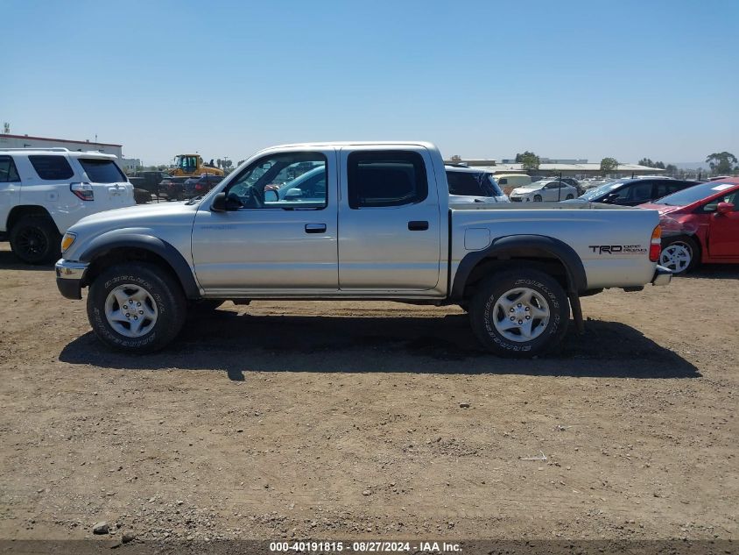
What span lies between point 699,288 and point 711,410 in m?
5.12

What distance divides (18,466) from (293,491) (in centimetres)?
174

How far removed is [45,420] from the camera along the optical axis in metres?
4.13

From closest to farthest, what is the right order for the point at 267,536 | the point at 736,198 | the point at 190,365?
the point at 267,536, the point at 190,365, the point at 736,198

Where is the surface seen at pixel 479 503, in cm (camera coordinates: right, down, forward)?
(59, 122, 312)

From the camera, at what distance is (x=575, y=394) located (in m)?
4.57

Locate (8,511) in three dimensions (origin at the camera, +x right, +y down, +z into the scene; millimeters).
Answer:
(-1920, 1242, 3074)

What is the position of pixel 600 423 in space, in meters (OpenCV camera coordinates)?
(1.63, 1.03, 4.08)

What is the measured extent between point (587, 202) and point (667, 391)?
2297 mm

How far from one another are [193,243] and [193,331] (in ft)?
4.37

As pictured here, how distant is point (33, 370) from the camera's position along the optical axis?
16.8ft

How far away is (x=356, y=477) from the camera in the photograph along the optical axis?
3.38m

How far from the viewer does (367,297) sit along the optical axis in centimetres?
553

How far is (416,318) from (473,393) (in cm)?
232

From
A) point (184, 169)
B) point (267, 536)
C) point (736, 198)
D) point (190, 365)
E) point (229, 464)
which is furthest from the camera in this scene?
point (184, 169)

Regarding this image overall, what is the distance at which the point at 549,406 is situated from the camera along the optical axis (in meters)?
4.36

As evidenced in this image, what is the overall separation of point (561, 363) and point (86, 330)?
5008 mm

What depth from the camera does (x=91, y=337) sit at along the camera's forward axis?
607cm

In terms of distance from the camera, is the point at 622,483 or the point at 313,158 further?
the point at 313,158

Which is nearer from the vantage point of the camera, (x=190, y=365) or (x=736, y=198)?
(x=190, y=365)

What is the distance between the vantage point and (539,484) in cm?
331

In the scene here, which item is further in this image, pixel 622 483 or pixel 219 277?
pixel 219 277

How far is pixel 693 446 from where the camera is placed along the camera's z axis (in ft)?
12.4
